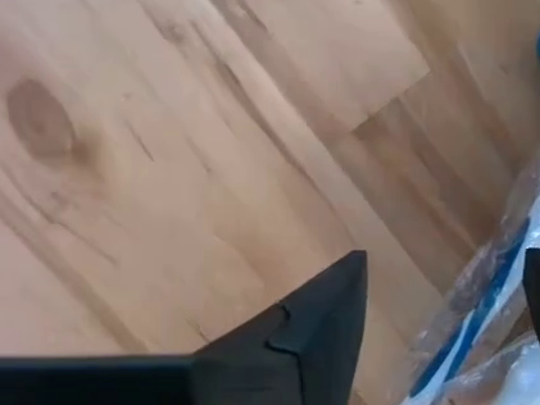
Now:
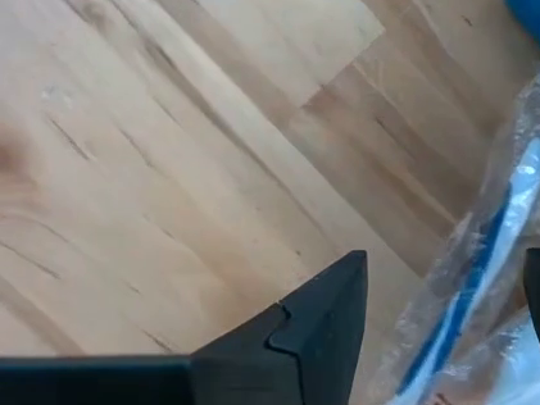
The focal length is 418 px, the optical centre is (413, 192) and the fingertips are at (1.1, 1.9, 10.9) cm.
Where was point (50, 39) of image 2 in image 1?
[134, 51]
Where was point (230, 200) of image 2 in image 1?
[276, 208]
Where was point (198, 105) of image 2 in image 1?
[256, 121]
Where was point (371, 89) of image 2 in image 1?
[413, 122]
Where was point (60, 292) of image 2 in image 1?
[118, 277]
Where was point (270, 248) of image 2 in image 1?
[309, 256]
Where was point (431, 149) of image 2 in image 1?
[462, 181]
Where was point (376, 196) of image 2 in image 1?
[408, 218]
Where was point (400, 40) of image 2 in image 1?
[443, 81]
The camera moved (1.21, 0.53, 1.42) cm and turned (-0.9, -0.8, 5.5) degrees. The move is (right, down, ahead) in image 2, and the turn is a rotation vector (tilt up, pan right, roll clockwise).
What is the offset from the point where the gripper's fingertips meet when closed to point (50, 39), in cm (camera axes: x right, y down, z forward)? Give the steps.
Same point in image 1: (134, 51)
Lens distortion: small
With the camera's turn undone = (134, 51) rotated by (0.9, 0.8, -5.5) degrees = (129, 72)
Shift in x = 129 − 50 = 79 px
Pixels from centre = 129 − 413 = -284 px
Depth = (focal length × move right − pixels from centre × move ahead) / shift = (418 × 1.21 − (-284) × 1.42) / 79 = (505.78 − (-403.28)) / 79 = 909.06 / 79 = 11.5 cm
Right of the camera = (x − centre x) × depth / focal length = (50 − 413) × 11.5 / 418 = -10.0 cm
Down from the camera = (y − centre y) × depth / focal length = (39 − 192) × 11.5 / 418 = -4.2 cm
Offset = (right, down, depth) − fingertips = (-10.0, -4.2, 11.5) − (1.1, 1.9, 10.9) = (-11.1, -6.1, 0.6) cm
Would the fingertips close on that exact spot? no
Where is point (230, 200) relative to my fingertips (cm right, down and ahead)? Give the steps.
Same point in image 1: (276, 208)
Lens distortion: small
With the camera's turn undone = (276, 208) rotated by (0.9, 0.8, -5.5) degrees = (284, 214)
Shift in x = 284 − 230 = 54 px
Pixels from centre = 284 − 413 = -129 px
Depth = (focal length × move right − pixels from centre × move ahead) / shift = (418 × 1.21 − (-129) × 1.42) / 54 = (505.78 − (-183.18)) / 54 = 688.96 / 54 = 12.8 cm
Right of the camera = (x − centre x) × depth / focal length = (230 − 413) × 12.8 / 418 = -5.6 cm
Down from the camera = (y − centre y) × depth / focal length = (200 − 192) × 12.8 / 418 = 0.2 cm
Offset = (right, down, depth) − fingertips = (-5.6, 0.2, 12.8) − (1.1, 1.9, 10.9) = (-6.7, -1.7, 1.9) cm
Would the fingertips close on that exact spot? no
